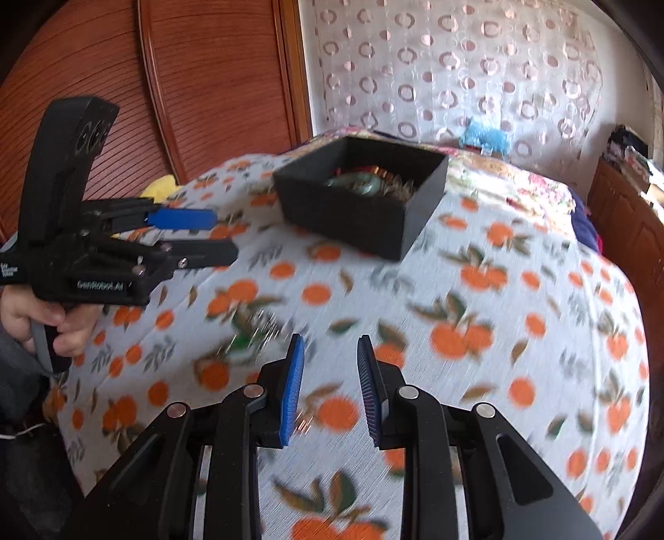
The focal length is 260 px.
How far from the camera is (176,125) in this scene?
0.672 metres

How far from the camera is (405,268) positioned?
0.640 ft

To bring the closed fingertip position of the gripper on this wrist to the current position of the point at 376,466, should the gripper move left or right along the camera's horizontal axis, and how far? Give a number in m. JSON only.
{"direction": "right", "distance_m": 0.022}

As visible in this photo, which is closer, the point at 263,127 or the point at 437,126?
the point at 263,127

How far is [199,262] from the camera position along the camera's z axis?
13.7cm

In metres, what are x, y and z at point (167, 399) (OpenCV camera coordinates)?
(-0.112, 0.082, 0.135)

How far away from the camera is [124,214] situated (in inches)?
5.53

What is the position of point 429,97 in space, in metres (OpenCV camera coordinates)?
(0.740, -1.366, 1.454)

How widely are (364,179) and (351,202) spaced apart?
0.095m

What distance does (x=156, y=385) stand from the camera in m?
0.142

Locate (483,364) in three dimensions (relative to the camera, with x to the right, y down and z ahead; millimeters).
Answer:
(96, 53, 134)

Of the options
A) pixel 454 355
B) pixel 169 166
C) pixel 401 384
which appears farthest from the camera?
pixel 169 166

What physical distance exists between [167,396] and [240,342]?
0.069 meters

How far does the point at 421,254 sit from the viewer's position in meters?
0.204

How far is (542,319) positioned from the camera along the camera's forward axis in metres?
0.145

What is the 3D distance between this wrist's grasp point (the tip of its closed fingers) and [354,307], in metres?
0.052

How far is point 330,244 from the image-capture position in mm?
223

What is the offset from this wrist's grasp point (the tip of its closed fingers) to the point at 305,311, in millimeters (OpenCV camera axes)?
(-19, -15, 48)

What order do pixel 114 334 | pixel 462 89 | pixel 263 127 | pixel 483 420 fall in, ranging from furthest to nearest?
1. pixel 462 89
2. pixel 263 127
3. pixel 114 334
4. pixel 483 420

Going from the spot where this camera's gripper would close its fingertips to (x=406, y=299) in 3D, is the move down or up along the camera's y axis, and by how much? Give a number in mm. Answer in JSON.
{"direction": "up", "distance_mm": 23}

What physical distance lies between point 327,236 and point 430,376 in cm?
14.6

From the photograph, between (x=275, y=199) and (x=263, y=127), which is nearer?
(x=275, y=199)

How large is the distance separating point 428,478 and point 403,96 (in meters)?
2.160

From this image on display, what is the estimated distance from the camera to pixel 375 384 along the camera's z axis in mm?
85

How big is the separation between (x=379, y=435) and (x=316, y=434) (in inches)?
2.63

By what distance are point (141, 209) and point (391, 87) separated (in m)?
2.084

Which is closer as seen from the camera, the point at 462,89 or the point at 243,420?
the point at 243,420
